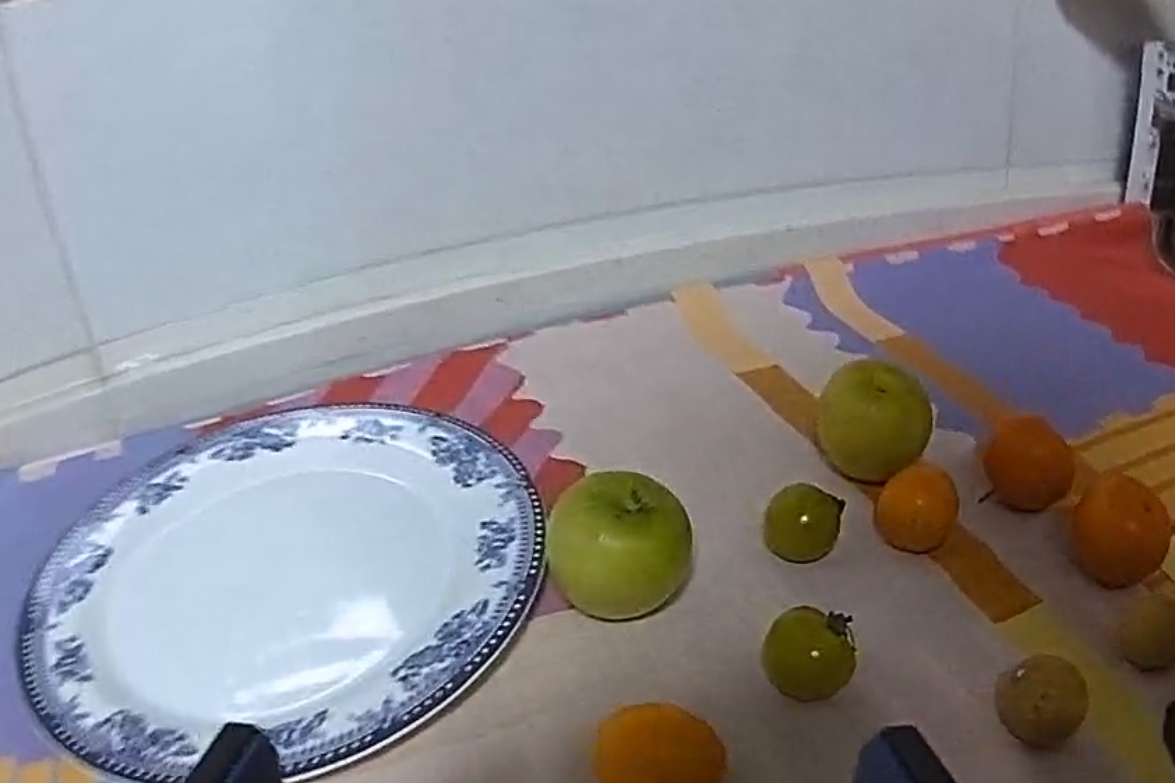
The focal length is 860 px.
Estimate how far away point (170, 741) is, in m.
0.252
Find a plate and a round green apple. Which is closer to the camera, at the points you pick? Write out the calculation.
Plate: pixel (317, 575), depth ≈ 32.3 cm
Round green apple: pixel (620, 538), depth ≈ 26.9 cm
Compare the depths: 26.9 < 32.3
Closer to the camera: round green apple
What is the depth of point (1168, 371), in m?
0.399
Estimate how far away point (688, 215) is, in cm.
46.3
